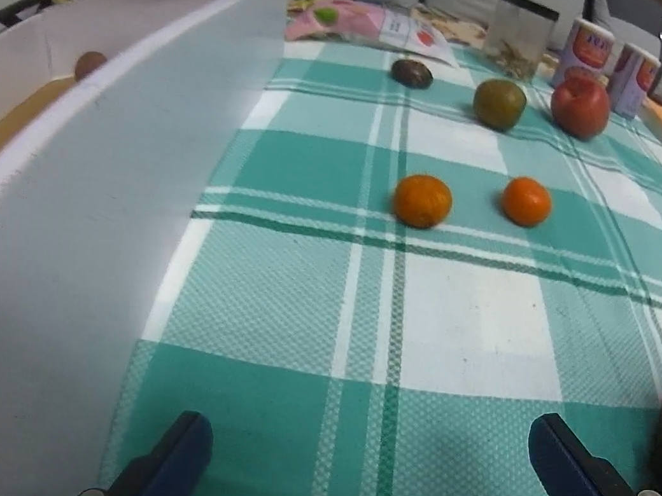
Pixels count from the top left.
Does the small orange fruit at (421,200) surpass 2 cm in width? (Y/N)
Y

Checking: how far is the small orange fruit at (421,200) from my camera right now?
about 20.1 cm

